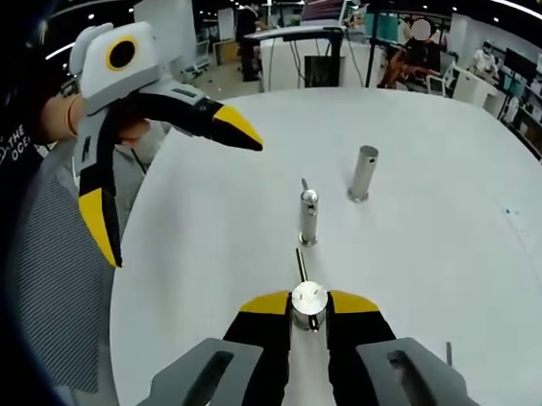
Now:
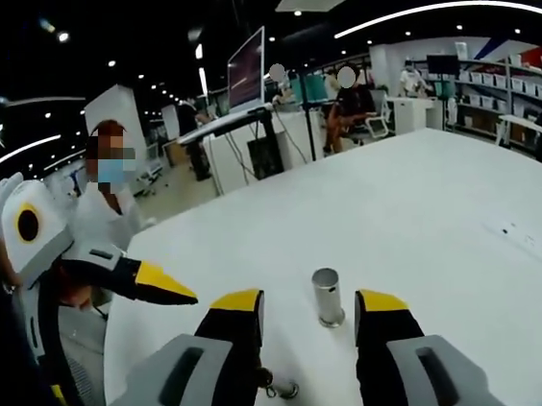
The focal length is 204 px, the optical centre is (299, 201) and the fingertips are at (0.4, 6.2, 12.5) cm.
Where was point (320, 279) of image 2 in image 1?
[365, 150]
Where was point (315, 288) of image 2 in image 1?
[359, 155]
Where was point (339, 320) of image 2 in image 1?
[363, 197]
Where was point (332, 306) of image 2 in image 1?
[362, 184]
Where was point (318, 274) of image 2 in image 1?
[363, 148]
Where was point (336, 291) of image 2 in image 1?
[374, 164]
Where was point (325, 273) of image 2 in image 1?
[368, 148]
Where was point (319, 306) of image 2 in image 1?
[353, 178]
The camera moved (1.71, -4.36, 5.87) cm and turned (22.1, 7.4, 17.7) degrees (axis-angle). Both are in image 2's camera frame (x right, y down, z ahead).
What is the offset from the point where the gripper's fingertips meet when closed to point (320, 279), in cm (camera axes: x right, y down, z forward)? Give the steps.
Same point in image 1: (365, 150)
Lens distortion: too large to triangulate
Depth ≈ 13.9 cm
Right of the camera ≈ 1.5 cm
Down from the camera ≈ 5.6 cm
From the fingertips = (right, down, depth) - fingertips = (1.5, 5.6, 13.9) - (0.4, 6.2, 12.5) = (1.1, -0.6, 1.4) cm
Between the fingers? maybe
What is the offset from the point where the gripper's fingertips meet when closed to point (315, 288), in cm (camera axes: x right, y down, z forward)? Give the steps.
Same point in image 1: (359, 155)
Lens distortion: too large to triangulate
Depth ≈ 13.9 cm
Right of the camera ≈ 1.2 cm
Down from the camera ≈ 6.3 cm
From the fingertips = (right, down, depth) - fingertips = (1.2, 6.3, 13.9) - (0.4, 6.2, 12.5) = (0.8, 0.1, 1.4) cm
Between the fingers? maybe
